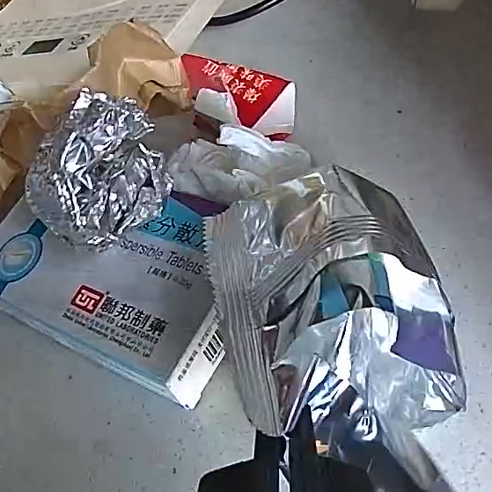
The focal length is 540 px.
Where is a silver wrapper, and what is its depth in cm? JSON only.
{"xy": [98, 185], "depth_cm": 14.8}
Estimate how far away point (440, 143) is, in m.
0.212
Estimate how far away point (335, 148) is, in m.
0.219
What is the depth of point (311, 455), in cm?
10.2
